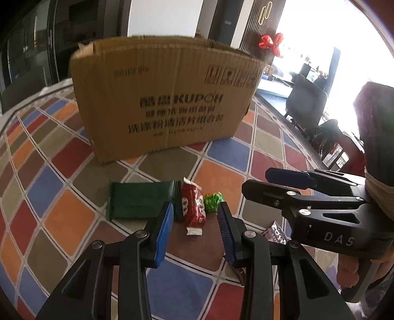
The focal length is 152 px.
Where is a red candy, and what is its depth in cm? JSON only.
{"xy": [193, 204], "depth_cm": 15.6}
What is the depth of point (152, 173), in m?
0.197
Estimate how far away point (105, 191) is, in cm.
16.8
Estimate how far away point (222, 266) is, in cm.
14.1
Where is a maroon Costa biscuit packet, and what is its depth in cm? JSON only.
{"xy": [276, 232], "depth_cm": 16.6}
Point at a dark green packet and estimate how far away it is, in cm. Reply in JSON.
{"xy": [141, 199], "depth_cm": 16.3}
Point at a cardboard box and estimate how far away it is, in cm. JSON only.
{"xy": [167, 103], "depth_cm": 15.6}
